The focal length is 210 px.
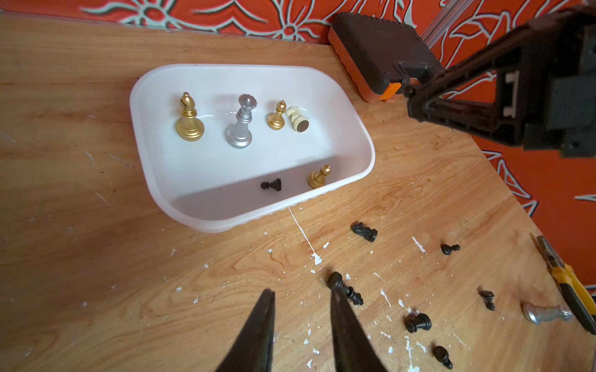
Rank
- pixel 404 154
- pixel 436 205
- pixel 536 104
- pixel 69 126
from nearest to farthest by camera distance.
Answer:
pixel 536 104, pixel 69 126, pixel 436 205, pixel 404 154

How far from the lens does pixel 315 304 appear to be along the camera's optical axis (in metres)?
0.22

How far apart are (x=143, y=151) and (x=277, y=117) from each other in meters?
0.17

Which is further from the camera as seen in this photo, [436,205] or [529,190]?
[529,190]

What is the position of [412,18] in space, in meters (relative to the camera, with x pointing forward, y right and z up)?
(0.553, 0.294, 0.402)

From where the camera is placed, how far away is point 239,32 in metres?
0.38

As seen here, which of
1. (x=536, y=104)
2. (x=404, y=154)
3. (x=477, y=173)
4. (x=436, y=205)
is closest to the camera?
(x=536, y=104)

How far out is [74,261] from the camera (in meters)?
0.17

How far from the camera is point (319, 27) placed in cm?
45.1

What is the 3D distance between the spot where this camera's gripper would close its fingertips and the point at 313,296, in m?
0.15

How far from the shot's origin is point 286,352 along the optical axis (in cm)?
19.6

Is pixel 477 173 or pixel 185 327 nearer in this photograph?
pixel 185 327

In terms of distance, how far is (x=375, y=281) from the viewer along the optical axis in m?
0.26

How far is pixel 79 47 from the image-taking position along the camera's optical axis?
0.24 meters

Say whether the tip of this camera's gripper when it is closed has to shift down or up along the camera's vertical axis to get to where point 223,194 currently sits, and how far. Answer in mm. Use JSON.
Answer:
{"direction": "up", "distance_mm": 35}

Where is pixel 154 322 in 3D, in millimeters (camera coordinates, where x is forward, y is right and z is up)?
(171, -120, -110)

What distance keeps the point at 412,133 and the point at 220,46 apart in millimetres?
391

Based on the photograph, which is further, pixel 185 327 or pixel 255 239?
pixel 255 239

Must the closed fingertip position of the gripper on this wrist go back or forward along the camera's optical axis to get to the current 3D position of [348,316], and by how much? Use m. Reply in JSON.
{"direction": "back", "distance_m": 0.020}

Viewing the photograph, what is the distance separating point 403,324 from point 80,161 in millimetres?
382

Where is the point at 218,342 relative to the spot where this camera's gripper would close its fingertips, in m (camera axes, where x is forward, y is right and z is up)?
(0.086, -0.072, -0.082)

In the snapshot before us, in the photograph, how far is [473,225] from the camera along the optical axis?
385mm

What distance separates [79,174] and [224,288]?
0.551 ft

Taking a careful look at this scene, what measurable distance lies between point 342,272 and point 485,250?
30.0 centimetres

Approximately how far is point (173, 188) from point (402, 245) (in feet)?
1.00

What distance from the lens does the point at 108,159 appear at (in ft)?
0.68

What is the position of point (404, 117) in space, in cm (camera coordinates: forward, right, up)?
(45.2, 22.2, 12.5)
